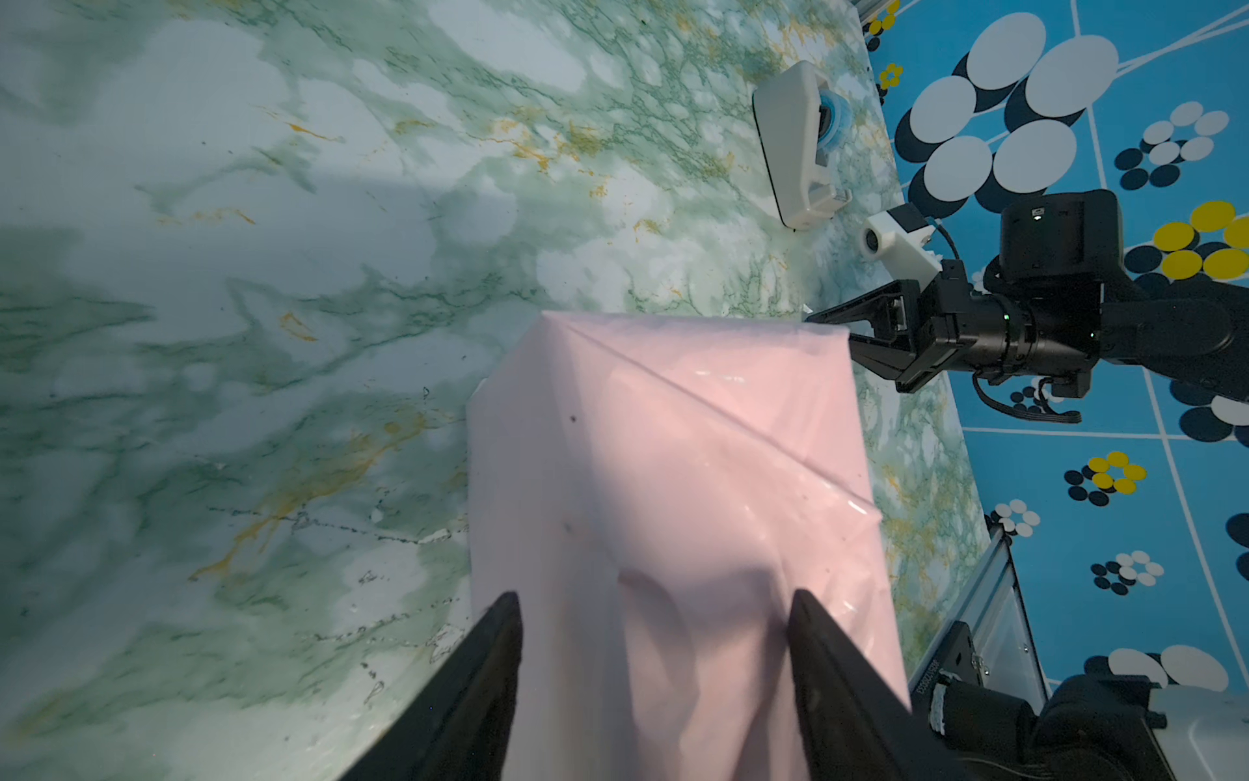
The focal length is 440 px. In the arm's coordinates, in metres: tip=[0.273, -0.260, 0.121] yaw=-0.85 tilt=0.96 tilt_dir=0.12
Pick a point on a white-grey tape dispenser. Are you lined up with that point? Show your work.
White-grey tape dispenser: pixel (798, 144)
Spot straight below the gripper: (647, 615)
Error right in the picture ≈ 0.215 m
Error up in the picture ≈ 0.278 m
Picture right, in the arm's axes = (cos(yaw), sin(yaw)) = (cos(-0.85), sin(-0.85)) = (0.660, -0.751)
Picture up, in the arm's axes = (-sin(yaw), cos(yaw)) = (0.751, 0.660)
Move = error right * picture right + error up * picture up = 0.215 * (0.660, -0.751) + 0.278 * (0.751, 0.660) = (0.351, 0.022) m
New position = tip + move = (0.273, -0.260) + (0.351, 0.022) = (0.624, -0.238) m
Length of the move = sqrt(0.351^2 + 0.022^2) = 0.352 m
Lined up (within 0.02 m)? 0.352 >= 0.02, so no
